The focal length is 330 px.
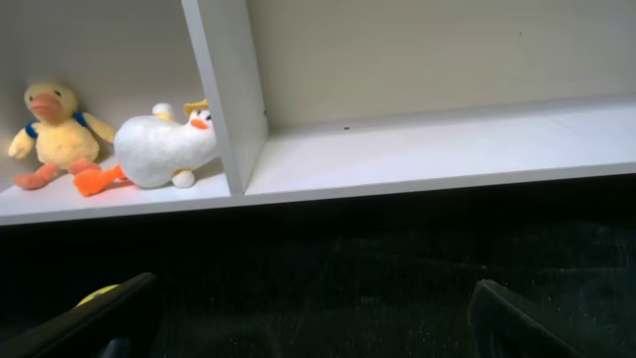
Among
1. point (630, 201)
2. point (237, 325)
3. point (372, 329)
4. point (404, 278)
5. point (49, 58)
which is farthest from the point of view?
point (49, 58)

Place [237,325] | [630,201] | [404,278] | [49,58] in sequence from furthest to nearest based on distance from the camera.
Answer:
[49,58], [630,201], [404,278], [237,325]

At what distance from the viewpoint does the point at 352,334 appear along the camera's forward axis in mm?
269

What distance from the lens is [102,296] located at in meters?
0.078

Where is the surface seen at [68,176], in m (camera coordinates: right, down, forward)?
(-0.313, -0.007, 0.407)

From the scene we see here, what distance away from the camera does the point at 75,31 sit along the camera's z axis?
40.0 cm

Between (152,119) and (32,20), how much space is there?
0.231 m

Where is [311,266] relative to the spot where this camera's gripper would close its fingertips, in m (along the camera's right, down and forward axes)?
(-0.005, 0.059, 0.247)

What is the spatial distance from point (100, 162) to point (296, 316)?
339mm

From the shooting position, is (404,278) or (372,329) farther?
(404,278)

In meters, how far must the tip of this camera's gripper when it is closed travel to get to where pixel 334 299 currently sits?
0.219

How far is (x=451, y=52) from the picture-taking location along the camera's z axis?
41.9 cm

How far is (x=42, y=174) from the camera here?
1.289 ft

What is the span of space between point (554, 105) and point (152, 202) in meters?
0.508

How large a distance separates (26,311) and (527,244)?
52.7cm

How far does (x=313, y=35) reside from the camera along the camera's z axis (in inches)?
16.25

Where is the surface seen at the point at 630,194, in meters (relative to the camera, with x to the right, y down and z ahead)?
(0.380, 0.015, 0.391)

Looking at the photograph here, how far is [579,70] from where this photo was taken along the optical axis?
1.399 feet

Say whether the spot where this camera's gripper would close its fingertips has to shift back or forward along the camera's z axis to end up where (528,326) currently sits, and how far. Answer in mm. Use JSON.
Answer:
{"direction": "back", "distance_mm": 26}

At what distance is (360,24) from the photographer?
1.332ft

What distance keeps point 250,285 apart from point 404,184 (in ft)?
0.604

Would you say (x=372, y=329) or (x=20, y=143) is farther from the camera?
(x=20, y=143)

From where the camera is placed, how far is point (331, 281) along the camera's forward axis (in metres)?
0.323

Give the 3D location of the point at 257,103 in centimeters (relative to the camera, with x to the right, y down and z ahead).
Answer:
(-7.3, -9.8, 40.8)

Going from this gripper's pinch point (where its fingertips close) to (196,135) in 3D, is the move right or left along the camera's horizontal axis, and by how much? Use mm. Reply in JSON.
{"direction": "left", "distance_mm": 119}

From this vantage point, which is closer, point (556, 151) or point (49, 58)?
point (556, 151)
